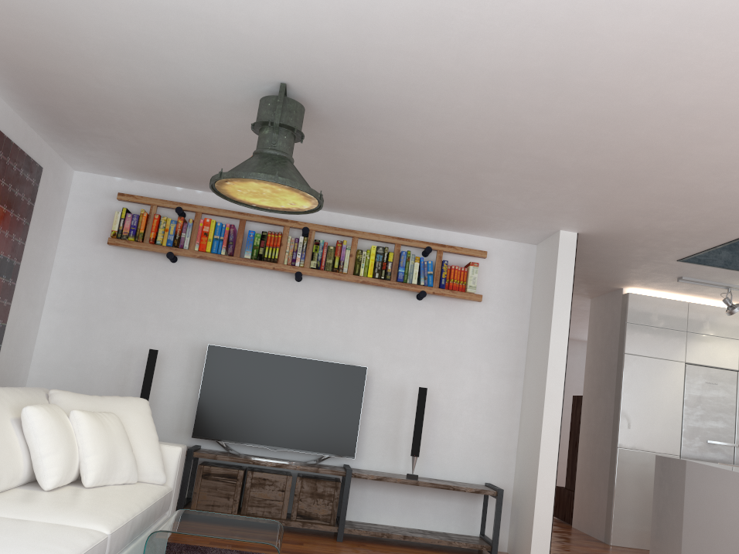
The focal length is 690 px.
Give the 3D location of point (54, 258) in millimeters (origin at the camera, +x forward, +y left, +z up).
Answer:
(5417, 2473, 145)

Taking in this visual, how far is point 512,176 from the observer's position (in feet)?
14.1

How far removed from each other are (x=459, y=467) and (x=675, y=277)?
107 inches

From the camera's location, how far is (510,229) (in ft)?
17.9

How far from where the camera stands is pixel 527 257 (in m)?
5.80

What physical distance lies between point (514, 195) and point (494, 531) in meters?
2.45

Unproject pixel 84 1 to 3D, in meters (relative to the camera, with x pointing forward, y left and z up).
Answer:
(2.95, 1.22, 1.18)

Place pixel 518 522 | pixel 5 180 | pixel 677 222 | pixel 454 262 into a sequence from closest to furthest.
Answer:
pixel 5 180 → pixel 677 222 → pixel 518 522 → pixel 454 262

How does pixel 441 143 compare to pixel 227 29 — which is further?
pixel 441 143

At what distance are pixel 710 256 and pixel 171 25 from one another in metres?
4.66

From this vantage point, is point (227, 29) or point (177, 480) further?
point (177, 480)

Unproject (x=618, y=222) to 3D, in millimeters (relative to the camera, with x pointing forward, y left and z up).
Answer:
(4896, -1788, 393)

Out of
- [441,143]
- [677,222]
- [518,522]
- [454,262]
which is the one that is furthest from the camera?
[454,262]

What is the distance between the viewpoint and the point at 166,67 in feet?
11.4

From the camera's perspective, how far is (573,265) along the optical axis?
17.2 feet

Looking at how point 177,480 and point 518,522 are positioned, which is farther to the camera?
point 518,522

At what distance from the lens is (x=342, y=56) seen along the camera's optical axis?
3.11 meters

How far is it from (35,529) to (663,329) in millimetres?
6065

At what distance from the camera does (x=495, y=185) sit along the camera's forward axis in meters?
4.51

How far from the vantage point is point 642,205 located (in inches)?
176

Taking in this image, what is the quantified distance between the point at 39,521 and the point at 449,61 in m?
2.50

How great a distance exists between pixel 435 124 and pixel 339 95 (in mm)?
547

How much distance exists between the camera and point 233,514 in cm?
491
